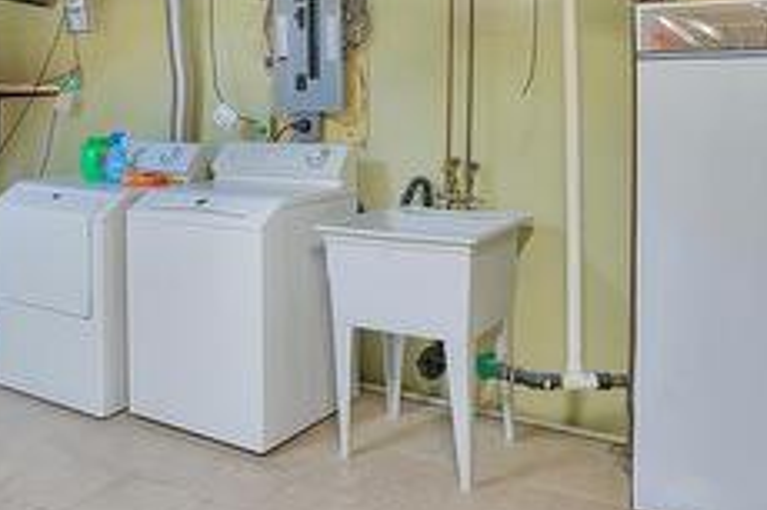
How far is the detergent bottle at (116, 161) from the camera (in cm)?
428.3
